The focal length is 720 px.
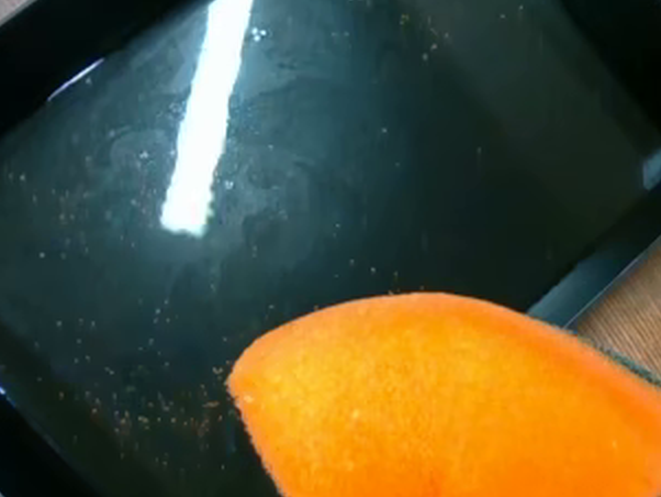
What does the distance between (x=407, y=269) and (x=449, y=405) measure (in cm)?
19.1

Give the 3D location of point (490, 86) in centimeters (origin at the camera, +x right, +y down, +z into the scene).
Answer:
(6.3, -6.3, 27.9)

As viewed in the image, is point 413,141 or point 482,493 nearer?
point 482,493

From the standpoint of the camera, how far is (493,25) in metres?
0.282

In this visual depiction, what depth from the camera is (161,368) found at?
26.3 centimetres

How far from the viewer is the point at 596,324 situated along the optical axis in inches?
10.72

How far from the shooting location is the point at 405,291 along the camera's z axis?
26.8cm

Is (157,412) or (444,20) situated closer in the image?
(157,412)

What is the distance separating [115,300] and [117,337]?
1.3cm

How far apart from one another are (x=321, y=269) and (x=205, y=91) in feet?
0.254

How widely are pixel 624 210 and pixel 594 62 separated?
0.200ft

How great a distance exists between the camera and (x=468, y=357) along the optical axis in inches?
3.23

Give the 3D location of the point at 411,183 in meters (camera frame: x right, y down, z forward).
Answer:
(0.032, -0.024, 0.273)

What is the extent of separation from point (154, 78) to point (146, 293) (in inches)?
3.08

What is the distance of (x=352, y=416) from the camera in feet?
0.271

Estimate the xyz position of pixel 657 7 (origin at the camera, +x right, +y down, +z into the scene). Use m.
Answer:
(0.116, -0.086, 0.246)

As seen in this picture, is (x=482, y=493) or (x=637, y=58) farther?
(x=637, y=58)

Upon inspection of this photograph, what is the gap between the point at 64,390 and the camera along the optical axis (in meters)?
0.261

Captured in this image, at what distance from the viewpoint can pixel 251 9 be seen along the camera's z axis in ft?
0.918

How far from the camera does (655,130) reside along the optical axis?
27.8 cm

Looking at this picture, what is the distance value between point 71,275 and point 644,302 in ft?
0.712

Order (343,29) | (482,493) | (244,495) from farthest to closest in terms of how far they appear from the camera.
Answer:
(343,29) → (244,495) → (482,493)

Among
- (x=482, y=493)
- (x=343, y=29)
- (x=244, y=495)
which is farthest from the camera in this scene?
(x=343, y=29)
